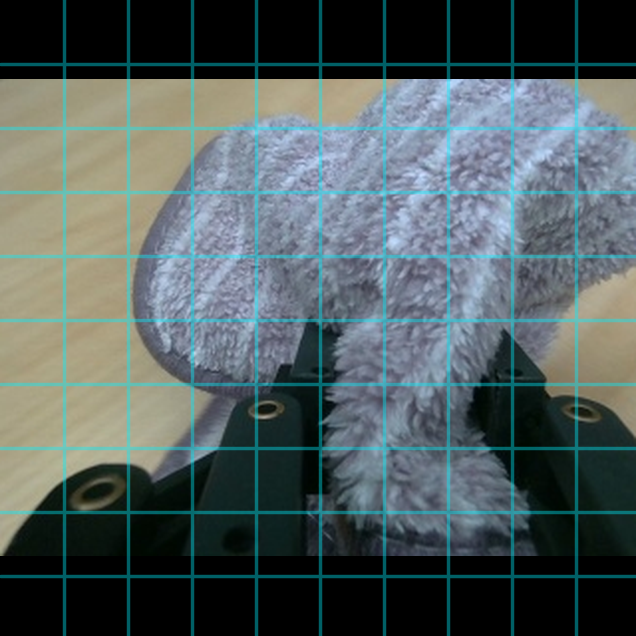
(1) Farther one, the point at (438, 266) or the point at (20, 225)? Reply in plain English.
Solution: That would be the point at (20, 225).
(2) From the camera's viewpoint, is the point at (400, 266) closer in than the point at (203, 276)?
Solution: Yep.
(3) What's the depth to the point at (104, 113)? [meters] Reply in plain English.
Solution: Maybe 0.294 m.
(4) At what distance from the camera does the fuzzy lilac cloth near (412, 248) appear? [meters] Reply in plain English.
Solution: Estimated at 0.070 m.
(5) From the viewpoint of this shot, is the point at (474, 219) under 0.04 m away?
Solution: Nope.
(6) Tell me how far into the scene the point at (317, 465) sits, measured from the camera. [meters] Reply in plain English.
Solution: I'd say 0.074 m.
